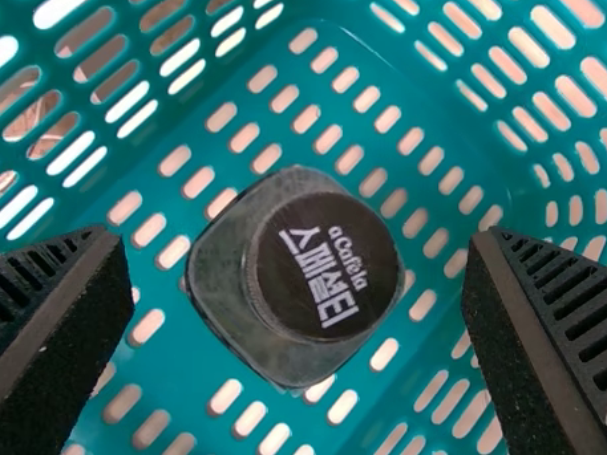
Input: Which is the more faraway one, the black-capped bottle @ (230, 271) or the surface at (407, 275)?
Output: the surface at (407, 275)
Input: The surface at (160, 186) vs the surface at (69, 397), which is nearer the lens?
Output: the surface at (69, 397)
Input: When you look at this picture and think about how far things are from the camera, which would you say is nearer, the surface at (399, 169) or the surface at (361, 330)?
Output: the surface at (361, 330)
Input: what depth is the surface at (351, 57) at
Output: 13 inches
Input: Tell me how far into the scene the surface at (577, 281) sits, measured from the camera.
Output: 4 inches
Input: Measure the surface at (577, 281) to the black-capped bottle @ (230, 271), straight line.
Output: 4 inches
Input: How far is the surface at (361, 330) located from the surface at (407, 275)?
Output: 7 inches
